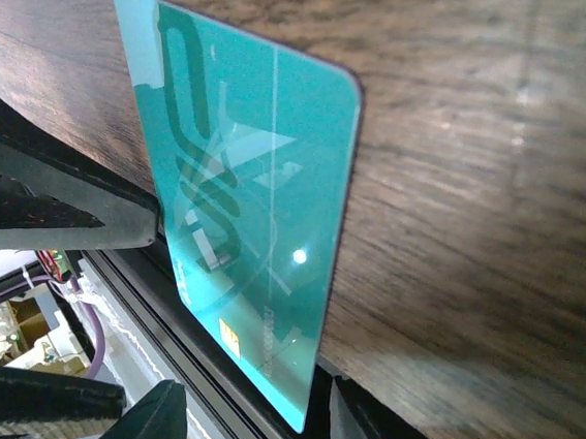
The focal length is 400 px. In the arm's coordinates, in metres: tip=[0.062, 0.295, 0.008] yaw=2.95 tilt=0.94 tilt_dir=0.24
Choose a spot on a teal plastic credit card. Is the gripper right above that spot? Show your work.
Teal plastic credit card: pixel (249, 119)
Spot straight below the gripper: (269, 386)
Offset right in the picture ≈ -0.006 m
Offset up in the picture ≈ 0.065 m
Picture right, in the arm's axes = (cos(yaw), sin(yaw)) = (cos(2.95), sin(2.95)) = (-0.982, 0.190)
Picture up, in the arm's axes = (-sin(yaw), cos(yaw)) = (-0.190, -0.982)
Move = offset right × picture right + offset up × picture up = -0.006 × (-0.982, 0.190) + 0.065 × (-0.190, -0.982) = (-0.006, -0.065) m
Target = tip + move = (0.062, 0.295) + (-0.006, -0.065) = (0.056, 0.230) m
Length of the move = √((-0.006)² + (-0.065)²) = 0.065 m
Lined up (within 0.02 m)? 0.065 ≥ 0.02, so no
